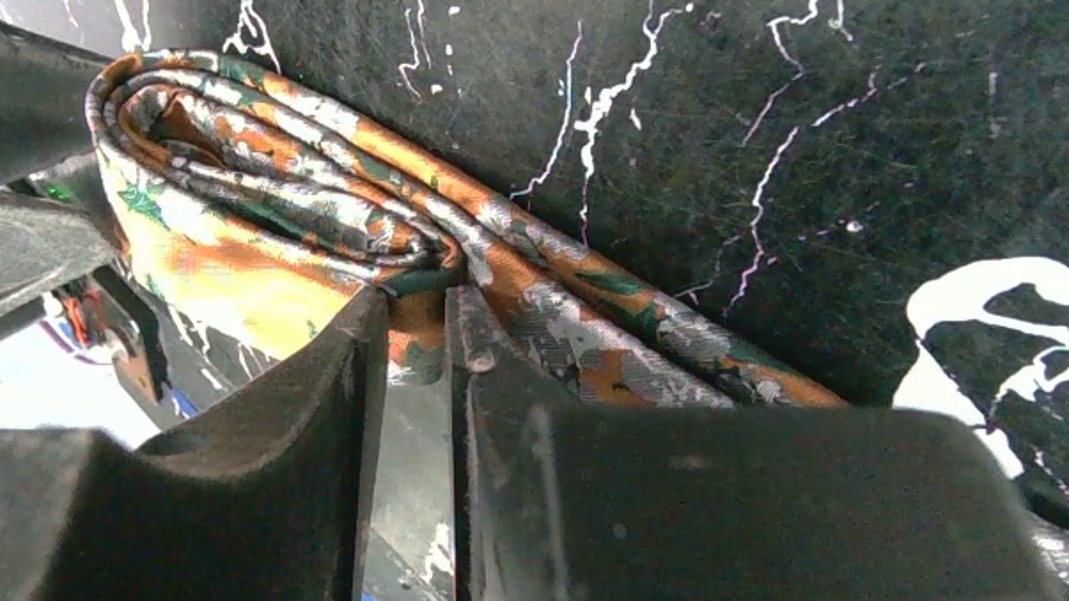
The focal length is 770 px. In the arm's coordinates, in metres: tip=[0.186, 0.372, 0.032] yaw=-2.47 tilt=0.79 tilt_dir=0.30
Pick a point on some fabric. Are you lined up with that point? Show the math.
Fabric: at (288, 210)
Spot straight below the gripper: (412, 300)
Gap right in the image ≈ -0.029 m
Gap up in the image ≈ 0.010 m
Image right, in the arm's axes = (cos(yaw), sin(yaw)) = (cos(-2.47), sin(-2.47)) = (-0.783, -0.622)
Image up, in the arm's axes = (-sin(yaw), cos(yaw)) = (0.622, -0.783)
Move = gap right · image right + gap up · image up = -0.029 · (-0.783, -0.622) + 0.010 · (0.622, -0.783) = (0.029, 0.010) m
New position = tip + move = (0.186, 0.372) + (0.029, 0.010) = (0.215, 0.382) m
Distance to move = √(0.029² + 0.010²) = 0.031 m
Lined up (within 0.02 m)? 0.031 ≥ 0.02, so no
